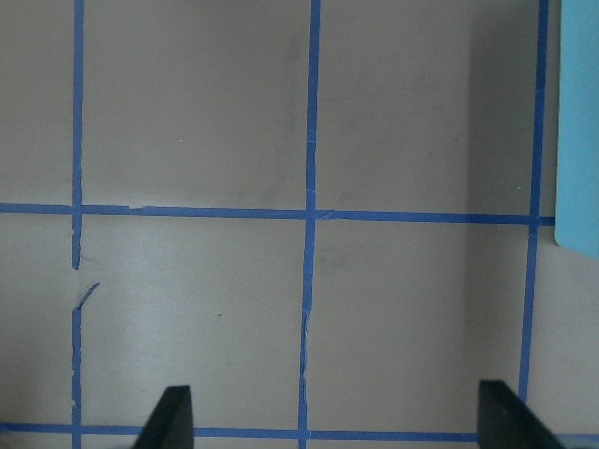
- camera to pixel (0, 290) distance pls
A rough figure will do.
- ~500 millimeters
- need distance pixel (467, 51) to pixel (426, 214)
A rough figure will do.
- ~175 millimeters
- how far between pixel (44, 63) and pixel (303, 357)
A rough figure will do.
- ~412 millimeters
